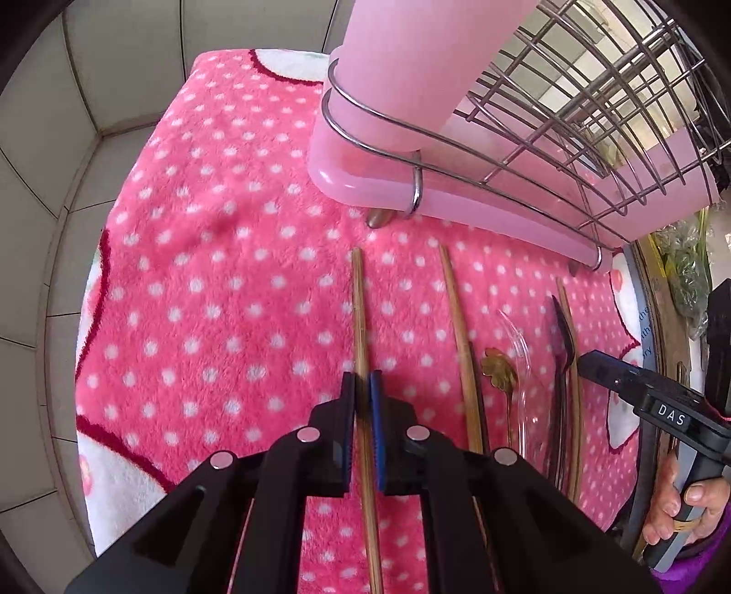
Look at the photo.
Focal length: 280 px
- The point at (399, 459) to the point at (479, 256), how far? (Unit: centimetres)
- 14.0 centimeters.
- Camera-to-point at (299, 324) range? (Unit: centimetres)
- 12.6 centimeters.
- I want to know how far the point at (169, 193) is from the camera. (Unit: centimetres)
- 11.6 centimeters.
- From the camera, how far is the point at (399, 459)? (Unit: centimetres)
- 7.1 centimeters.
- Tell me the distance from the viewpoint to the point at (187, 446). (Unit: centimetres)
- 9.6 centimeters.
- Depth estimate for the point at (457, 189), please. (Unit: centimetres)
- 12.8 centimeters.
